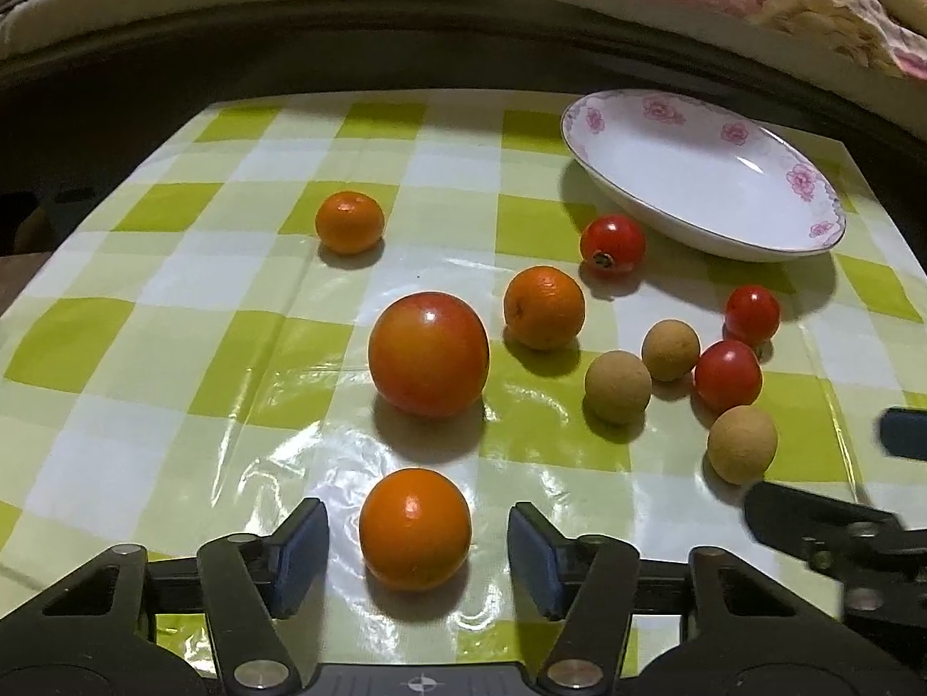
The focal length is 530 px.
To get the small orange at (415, 529) over to the white plate at (699, 172), would it have to move closer to the camera or farther from the camera?
=> Farther
Is the large tomato at (429, 353) less than 3 in wide from edge to edge?
=> Yes
Against the small orange at (415, 529), is the cherry tomato at (611, 245) positioned right or left in this shot?
=> Right
Pretend the robot grabs the large tomato at (429, 353) and brings it to the cherry tomato at (611, 245). Does the gripper carry it left or right in the frame?
=> Right
